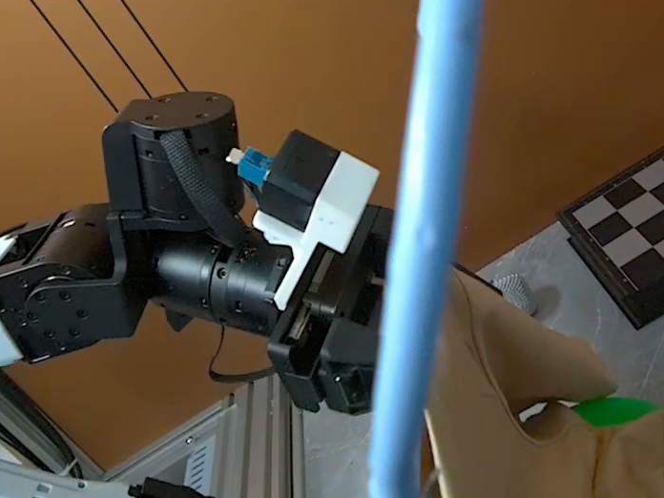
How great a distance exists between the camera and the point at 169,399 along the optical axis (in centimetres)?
87.9

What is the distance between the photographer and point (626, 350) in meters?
0.548

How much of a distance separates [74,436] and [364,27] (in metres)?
0.611

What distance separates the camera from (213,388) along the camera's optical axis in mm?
876

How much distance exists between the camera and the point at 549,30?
0.677 m

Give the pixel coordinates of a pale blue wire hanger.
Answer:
[429, 208]

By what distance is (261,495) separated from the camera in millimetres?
703

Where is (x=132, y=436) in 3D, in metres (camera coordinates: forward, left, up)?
(0.901, 0.253, -0.220)

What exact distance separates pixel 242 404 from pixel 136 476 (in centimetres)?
15.8

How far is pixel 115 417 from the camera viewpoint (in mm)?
885

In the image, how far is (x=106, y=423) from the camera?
888 millimetres

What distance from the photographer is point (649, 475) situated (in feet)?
1.077

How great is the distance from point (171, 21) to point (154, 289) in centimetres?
36.6

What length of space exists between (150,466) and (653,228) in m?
0.657

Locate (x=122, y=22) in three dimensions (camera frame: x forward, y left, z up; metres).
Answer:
(0.659, 0.210, 0.218)
